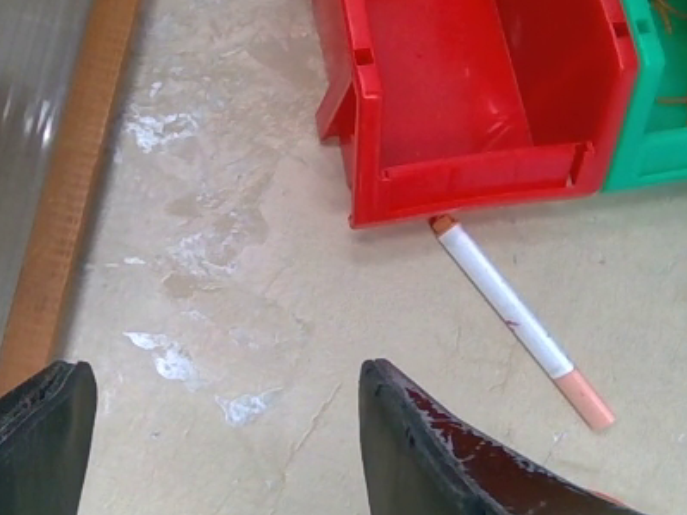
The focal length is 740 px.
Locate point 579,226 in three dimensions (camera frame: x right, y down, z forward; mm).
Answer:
(117, -16, 386)

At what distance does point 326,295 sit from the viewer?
1.142ft

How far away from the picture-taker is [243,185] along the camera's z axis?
1.149 ft

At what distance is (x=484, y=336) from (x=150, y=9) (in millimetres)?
229

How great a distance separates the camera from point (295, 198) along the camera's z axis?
35.5 cm

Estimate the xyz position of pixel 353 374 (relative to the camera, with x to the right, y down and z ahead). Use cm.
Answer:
(0.4, 5.4, 34.3)

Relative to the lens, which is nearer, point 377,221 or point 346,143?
point 377,221

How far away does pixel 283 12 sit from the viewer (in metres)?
0.375

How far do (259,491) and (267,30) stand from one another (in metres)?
0.222

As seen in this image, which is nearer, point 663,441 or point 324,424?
point 324,424

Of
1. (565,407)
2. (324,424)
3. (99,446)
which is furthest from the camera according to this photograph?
(565,407)

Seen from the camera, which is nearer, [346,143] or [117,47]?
[117,47]

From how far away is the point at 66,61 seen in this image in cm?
33.1

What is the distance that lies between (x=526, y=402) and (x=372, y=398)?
24.3 centimetres

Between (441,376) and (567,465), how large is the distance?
7.2cm

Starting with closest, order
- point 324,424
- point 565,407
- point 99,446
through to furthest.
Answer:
point 99,446
point 324,424
point 565,407

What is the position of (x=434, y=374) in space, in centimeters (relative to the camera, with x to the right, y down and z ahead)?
(4.1, 5.4, 35.2)

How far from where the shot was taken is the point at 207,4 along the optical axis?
36.7 centimetres

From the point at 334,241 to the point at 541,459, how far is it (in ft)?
0.456

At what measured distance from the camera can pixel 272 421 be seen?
0.330 m

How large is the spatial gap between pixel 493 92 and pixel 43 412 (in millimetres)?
326

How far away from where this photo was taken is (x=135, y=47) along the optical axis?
1.157ft

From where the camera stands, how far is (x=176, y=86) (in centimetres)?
35.3
